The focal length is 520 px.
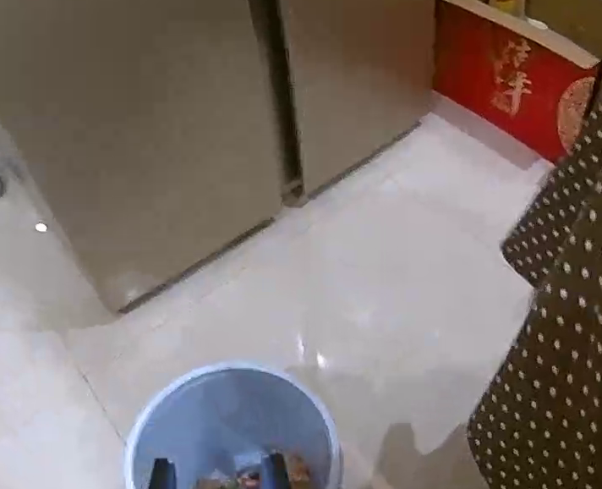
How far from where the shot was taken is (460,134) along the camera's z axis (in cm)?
128.1

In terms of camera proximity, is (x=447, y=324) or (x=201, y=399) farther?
(x=447, y=324)

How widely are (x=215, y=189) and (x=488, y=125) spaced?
0.787m

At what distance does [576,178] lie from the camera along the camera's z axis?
30.6cm

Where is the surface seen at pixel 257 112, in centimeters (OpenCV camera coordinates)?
(-7.0, -23.6, 90.5)

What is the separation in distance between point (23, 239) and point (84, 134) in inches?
23.96

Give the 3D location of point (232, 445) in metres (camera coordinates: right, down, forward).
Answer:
(-0.098, 0.299, 0.733)

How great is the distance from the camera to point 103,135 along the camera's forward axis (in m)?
0.710

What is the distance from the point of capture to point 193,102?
2.604 feet

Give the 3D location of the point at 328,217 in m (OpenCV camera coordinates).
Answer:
(0.059, -0.059, 1.110)

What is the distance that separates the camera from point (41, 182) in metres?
0.677

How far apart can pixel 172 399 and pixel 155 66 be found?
466 mm

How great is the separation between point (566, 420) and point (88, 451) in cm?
82.2

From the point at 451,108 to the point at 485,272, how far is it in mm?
554

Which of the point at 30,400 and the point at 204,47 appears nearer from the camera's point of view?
the point at 204,47

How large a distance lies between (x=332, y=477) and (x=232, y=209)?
608 mm

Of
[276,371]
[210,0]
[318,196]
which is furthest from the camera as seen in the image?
[318,196]

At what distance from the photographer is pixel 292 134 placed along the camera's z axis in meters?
1.007

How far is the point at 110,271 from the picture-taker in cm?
87.2

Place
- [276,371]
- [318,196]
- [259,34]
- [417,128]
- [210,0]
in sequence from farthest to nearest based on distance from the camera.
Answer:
[417,128] > [318,196] > [259,34] > [210,0] > [276,371]

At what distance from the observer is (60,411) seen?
33.28 inches

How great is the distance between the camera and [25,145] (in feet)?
2.060

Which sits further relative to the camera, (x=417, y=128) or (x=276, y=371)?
(x=417, y=128)
